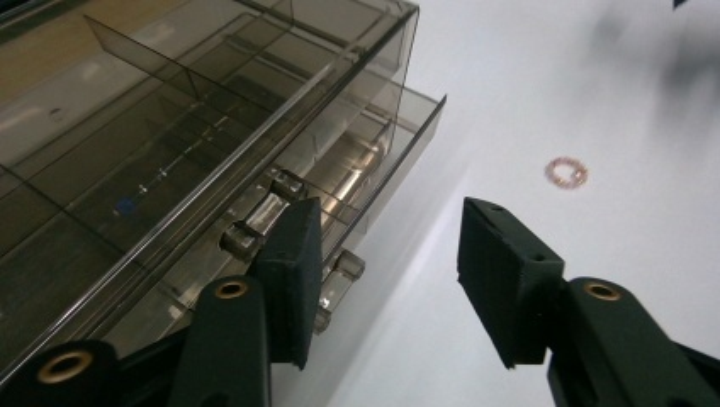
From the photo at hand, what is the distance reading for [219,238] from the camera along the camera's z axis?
0.115m

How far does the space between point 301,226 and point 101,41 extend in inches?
6.46

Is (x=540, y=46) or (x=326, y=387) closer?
(x=326, y=387)

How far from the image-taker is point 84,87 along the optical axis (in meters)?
0.176

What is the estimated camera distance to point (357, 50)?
0.147 metres

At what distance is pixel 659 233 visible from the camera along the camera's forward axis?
0.242 m

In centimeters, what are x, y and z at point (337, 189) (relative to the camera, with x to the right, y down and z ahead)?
(-1.3, -0.8, 21.3)

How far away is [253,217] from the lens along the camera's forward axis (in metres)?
0.122

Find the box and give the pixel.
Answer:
(170, 128)

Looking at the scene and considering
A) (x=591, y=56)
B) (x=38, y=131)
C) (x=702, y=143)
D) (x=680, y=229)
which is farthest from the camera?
(x=591, y=56)

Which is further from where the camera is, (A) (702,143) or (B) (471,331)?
(A) (702,143)

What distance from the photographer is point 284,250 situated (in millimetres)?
76

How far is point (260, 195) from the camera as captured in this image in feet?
0.406

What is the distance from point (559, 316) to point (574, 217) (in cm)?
20.1

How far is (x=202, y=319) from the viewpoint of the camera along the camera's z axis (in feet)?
0.199

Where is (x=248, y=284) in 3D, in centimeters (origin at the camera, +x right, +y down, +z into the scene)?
(-2.1, 1.5, 7.0)

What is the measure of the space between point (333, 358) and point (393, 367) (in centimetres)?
3.1
